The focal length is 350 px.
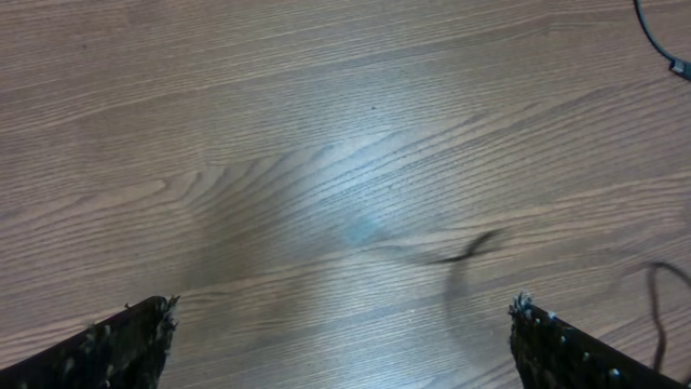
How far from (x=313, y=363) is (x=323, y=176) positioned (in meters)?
0.207

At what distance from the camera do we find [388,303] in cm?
39.6

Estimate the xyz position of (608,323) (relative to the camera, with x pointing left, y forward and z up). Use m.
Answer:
(-0.318, 0.421, -0.156)

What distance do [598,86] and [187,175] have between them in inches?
19.81

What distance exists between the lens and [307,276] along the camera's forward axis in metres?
0.389

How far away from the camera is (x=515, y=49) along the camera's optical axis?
16.70 inches

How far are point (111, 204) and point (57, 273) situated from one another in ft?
0.293

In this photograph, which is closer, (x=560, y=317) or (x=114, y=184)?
(x=114, y=184)

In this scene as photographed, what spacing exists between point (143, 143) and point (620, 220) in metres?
0.567

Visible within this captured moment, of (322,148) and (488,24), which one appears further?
(488,24)

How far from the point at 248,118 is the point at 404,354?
1.044 ft

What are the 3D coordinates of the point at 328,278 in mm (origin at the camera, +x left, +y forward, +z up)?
(20, 391, -93)

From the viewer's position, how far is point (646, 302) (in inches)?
16.82

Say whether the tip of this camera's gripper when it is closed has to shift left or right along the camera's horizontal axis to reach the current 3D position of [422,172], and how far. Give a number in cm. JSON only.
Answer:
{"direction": "right", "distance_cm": 8.9}

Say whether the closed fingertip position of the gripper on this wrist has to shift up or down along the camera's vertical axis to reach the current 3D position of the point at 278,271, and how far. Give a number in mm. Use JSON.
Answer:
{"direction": "down", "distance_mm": 51}

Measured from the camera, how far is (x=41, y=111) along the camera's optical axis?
14.58 inches

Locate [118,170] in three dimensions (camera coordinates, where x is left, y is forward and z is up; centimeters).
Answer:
(24.6, 37.5, 2.7)

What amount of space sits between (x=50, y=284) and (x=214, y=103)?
0.840 feet

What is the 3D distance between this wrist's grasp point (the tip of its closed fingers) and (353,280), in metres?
0.305

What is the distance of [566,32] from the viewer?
43.2 centimetres

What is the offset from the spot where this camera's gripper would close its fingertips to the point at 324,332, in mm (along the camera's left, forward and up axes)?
(24, 293, -118)

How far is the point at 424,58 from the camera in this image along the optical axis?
0.413 metres

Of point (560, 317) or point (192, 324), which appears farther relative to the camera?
point (560, 317)

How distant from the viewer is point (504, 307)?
1.343ft

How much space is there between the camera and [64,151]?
0.370m
